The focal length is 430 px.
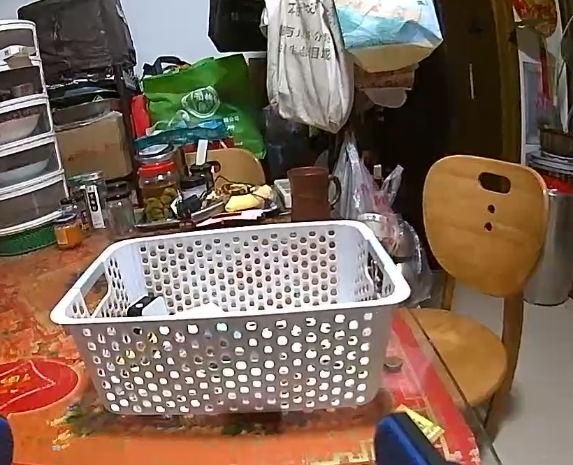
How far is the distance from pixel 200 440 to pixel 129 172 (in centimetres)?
121.5

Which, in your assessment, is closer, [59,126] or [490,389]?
[490,389]

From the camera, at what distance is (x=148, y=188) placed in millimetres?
977

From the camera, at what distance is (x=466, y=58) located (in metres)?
2.234

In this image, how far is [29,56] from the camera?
33.27 inches

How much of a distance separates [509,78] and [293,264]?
2188 millimetres

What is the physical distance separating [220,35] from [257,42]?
0.148 metres

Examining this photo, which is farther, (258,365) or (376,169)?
(376,169)

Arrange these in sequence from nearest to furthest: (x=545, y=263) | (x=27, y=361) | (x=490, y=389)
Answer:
(x=27, y=361)
(x=490, y=389)
(x=545, y=263)

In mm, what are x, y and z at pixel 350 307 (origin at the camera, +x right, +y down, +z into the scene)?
(51, 57, 328)

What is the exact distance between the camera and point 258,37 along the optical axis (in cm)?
129.4

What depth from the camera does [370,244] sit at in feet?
1.477

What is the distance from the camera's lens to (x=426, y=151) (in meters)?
1.361

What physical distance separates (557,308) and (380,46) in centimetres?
172.2

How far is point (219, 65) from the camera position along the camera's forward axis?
1.423 meters

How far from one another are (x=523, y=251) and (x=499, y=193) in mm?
173

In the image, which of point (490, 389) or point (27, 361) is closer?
point (27, 361)

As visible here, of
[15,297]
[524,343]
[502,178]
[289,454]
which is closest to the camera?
[289,454]

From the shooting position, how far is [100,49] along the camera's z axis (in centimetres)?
129.5

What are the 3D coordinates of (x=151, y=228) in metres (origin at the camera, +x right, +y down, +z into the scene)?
(-0.315, -0.012, 0.977)

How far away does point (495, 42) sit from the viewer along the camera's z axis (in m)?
2.002

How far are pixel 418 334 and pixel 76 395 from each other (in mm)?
413

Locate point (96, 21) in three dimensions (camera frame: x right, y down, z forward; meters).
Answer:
(-0.609, -0.763, 1.263)
